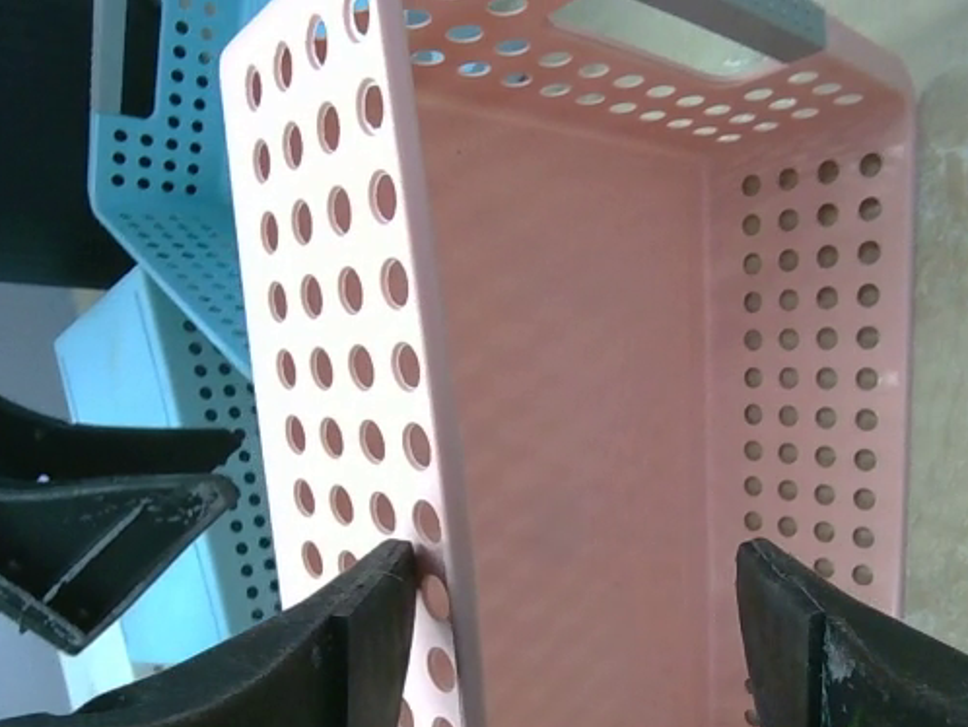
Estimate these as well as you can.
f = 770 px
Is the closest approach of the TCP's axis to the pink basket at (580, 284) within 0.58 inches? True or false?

false

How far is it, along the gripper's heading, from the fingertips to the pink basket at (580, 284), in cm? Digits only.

12.3

